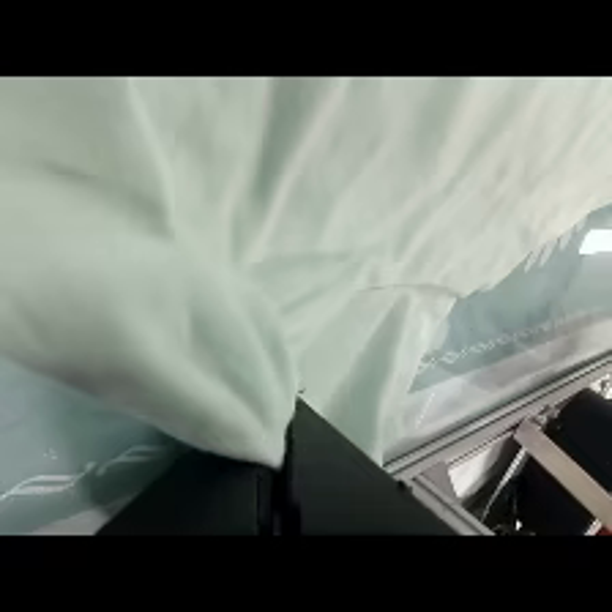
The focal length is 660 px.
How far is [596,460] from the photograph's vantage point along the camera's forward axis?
19.67 inches

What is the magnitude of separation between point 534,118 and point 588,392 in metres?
0.356

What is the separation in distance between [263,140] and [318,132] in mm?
21

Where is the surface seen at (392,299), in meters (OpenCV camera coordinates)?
(0.044, -0.007, 0.269)

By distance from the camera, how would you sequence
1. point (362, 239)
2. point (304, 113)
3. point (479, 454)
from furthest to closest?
point (479, 454) > point (362, 239) > point (304, 113)

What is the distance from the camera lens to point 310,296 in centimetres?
22.6

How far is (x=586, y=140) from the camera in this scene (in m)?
0.337

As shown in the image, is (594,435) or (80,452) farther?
(594,435)

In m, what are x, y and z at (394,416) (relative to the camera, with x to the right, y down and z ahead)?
(0.054, 0.050, 0.326)

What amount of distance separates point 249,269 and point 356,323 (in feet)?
0.251

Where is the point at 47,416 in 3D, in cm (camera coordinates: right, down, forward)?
(-6.6, 2.8, 18.2)

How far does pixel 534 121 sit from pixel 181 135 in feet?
0.636

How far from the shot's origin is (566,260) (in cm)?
43.0

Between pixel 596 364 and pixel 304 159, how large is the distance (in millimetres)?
528

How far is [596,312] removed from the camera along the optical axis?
552mm

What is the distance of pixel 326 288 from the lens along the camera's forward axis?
23.2 centimetres

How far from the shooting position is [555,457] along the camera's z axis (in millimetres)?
500

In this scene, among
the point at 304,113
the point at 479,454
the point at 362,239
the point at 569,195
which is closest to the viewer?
the point at 304,113

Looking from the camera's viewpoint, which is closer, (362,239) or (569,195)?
(362,239)

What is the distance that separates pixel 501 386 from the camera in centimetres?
46.8

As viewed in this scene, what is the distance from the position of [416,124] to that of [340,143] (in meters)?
0.038

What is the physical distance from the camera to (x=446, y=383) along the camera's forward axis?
0.385m
